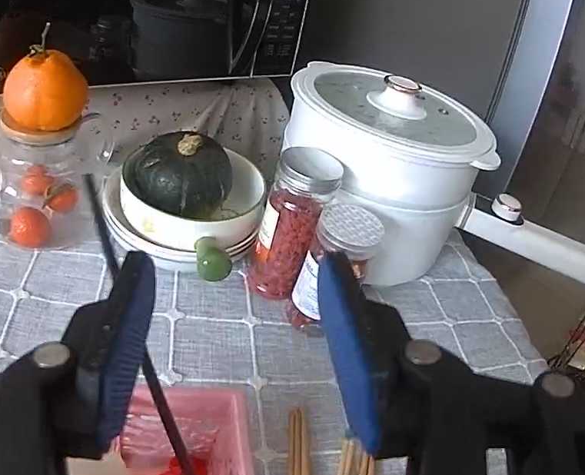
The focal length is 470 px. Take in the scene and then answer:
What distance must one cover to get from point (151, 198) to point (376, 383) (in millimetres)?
386

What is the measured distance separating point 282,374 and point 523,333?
29.6cm

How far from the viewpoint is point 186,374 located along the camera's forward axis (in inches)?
14.52

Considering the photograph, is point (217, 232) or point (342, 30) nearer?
point (217, 232)

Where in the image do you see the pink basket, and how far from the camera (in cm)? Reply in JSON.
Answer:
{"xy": [232, 440], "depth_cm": 24.8}

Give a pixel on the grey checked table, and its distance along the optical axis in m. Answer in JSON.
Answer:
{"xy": [177, 331], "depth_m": 0.403}

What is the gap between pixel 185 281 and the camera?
1.485 ft

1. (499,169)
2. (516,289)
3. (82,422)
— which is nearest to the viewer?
(82,422)

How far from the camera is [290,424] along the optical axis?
35.6cm

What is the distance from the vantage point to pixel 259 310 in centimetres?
45.1

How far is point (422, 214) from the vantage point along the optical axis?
17.42 inches

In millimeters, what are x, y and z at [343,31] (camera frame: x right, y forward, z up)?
(96, 778, 358)

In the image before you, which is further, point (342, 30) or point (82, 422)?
point (342, 30)

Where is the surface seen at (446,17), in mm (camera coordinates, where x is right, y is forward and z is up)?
(240, 628, 317)

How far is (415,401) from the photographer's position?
8.0 centimetres

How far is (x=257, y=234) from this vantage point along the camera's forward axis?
1.518 feet

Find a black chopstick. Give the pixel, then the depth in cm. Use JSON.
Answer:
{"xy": [162, 406], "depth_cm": 24.3}

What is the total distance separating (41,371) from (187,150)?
389mm

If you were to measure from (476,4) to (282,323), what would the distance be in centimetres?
51.1

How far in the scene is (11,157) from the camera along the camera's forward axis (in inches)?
14.85
